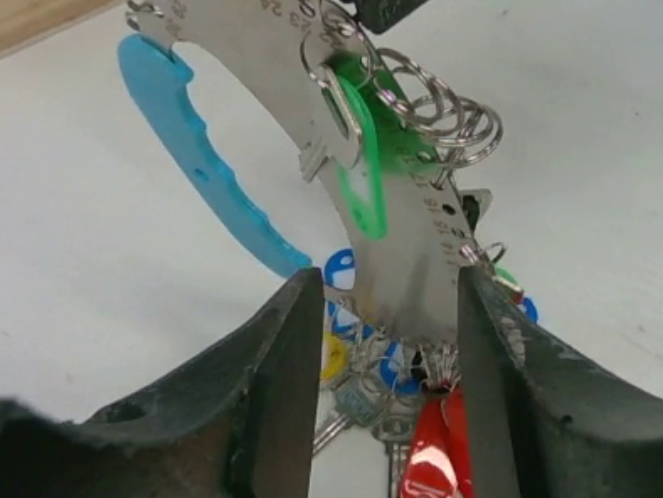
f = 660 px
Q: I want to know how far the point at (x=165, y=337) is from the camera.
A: Close to 316 mm.
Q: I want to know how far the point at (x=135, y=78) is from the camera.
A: Close to 190 mm.
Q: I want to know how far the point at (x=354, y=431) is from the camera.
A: Close to 280 mm.
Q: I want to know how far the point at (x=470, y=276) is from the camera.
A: Close to 133 mm.
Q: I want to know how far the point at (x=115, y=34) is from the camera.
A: Close to 432 mm.
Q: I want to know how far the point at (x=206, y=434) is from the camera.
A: Close to 65 mm.
